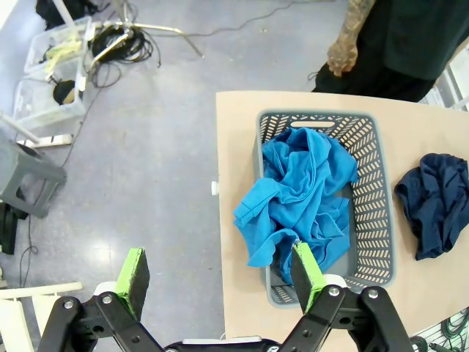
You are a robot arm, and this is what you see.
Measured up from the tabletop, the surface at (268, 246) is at 0.128m.
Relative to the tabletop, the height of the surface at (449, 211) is 0.064m.
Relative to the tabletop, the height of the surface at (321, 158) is 0.120m.
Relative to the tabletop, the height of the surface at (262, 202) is 0.132m.
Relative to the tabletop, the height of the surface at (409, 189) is 0.035m.
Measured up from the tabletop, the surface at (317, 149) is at 0.125m.
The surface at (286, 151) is 0.088m above the tabletop.
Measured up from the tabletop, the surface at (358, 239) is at 0.017m.
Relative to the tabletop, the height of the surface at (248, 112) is 0.000m.
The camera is 0.498m above the tabletop.
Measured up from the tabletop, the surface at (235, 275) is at 0.000m.
